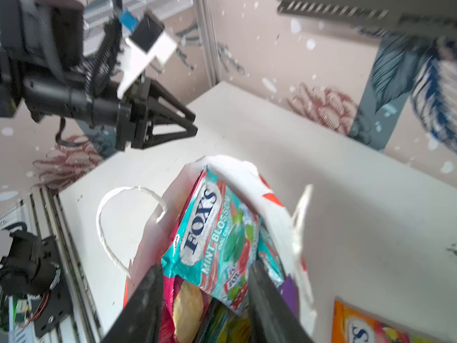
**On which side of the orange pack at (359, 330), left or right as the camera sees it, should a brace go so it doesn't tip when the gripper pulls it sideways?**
left

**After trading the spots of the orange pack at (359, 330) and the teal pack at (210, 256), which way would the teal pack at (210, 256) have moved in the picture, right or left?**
right

